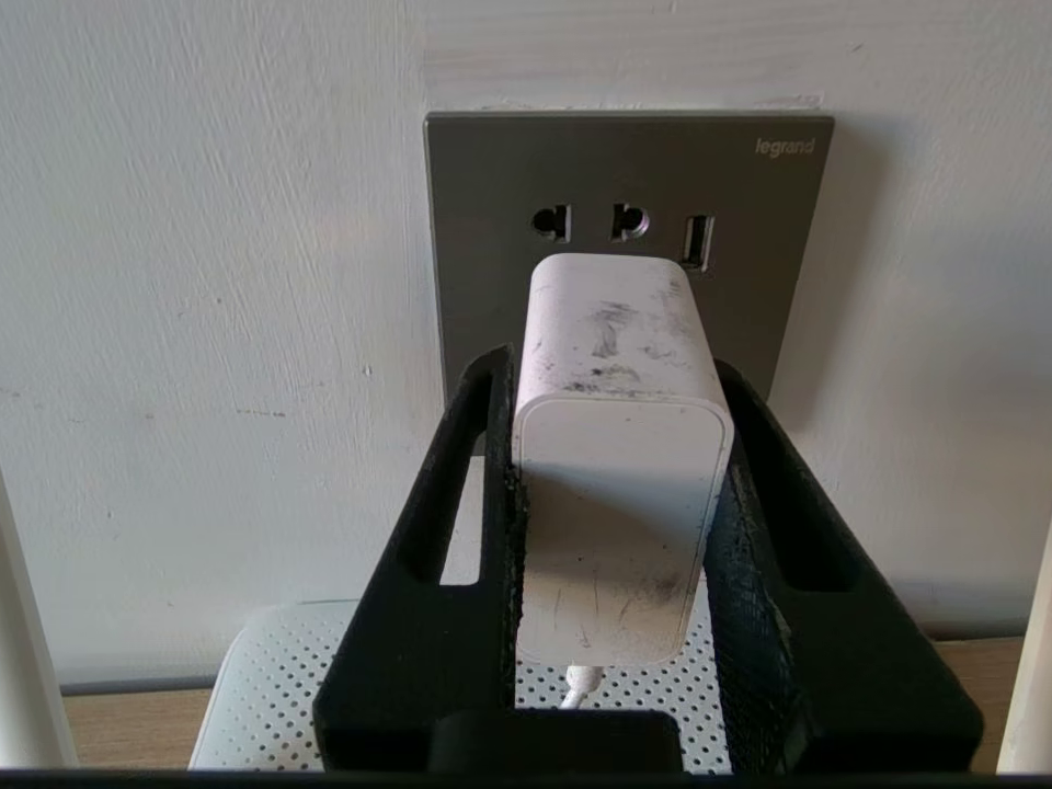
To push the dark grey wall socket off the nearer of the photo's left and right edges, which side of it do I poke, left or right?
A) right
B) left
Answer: B) left
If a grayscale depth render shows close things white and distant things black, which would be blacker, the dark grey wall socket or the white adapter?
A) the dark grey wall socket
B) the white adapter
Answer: A) the dark grey wall socket
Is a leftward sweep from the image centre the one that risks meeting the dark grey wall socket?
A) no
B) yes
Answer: A) no
